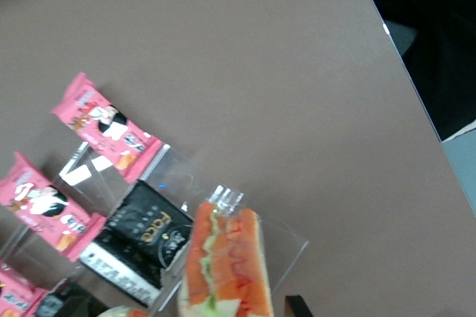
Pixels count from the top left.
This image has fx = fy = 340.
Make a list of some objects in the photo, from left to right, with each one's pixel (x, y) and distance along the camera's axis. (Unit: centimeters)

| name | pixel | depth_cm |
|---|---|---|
| pink snack package | [85, 110] | 35.3 |
| black snack package | [131, 256] | 29.0 |
| black snack package | [145, 219] | 30.4 |

